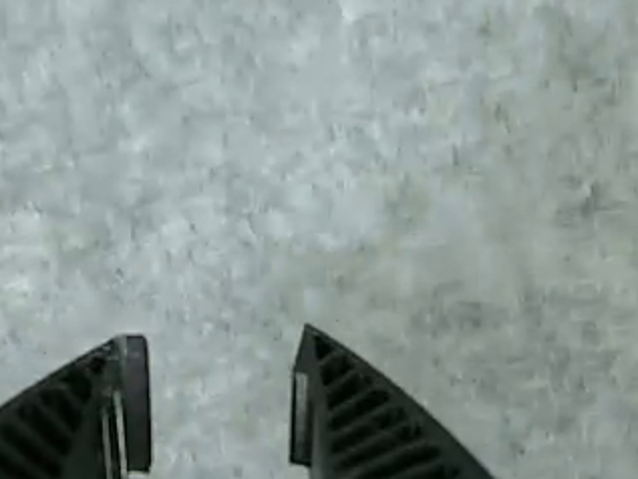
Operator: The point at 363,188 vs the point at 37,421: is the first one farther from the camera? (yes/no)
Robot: Yes
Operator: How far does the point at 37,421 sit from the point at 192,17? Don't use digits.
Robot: Eight centimetres
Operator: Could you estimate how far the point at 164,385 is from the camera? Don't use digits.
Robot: Eighteen centimetres
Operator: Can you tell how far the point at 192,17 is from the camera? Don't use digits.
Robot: Sixteen centimetres
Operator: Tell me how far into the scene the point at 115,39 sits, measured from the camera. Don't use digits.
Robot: Sixteen centimetres
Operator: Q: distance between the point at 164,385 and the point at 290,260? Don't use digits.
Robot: Four centimetres
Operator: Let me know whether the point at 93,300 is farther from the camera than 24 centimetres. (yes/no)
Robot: No
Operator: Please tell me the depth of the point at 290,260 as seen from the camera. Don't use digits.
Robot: Eighteen centimetres
